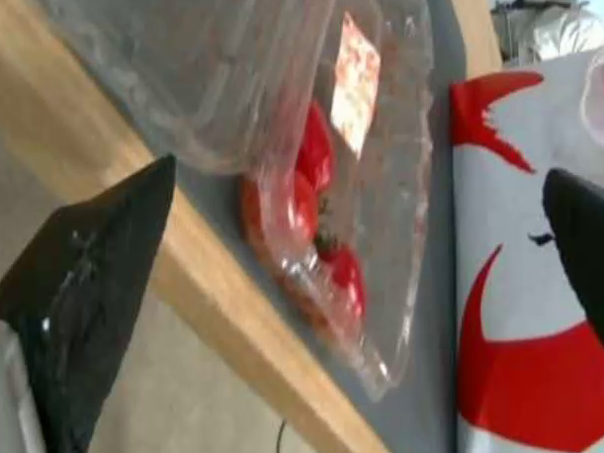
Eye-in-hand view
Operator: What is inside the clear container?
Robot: Small red fruits or vegetables
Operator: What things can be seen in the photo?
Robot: Clear container, red produce, red and white package, gripper fingers, wood-edged table
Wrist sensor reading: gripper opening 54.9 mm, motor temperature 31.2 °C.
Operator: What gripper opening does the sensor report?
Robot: The sensor reports a gripper opening of 54.9 mm.
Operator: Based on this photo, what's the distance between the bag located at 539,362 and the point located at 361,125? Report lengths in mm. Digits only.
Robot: 177
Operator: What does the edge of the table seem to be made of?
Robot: The edge of the table seems to be made of light-coloured wood.
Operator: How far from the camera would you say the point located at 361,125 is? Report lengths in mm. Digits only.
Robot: 221
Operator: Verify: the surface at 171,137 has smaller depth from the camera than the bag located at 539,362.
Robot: Yes.
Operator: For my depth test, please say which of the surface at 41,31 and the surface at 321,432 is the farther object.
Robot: surface at 321,432
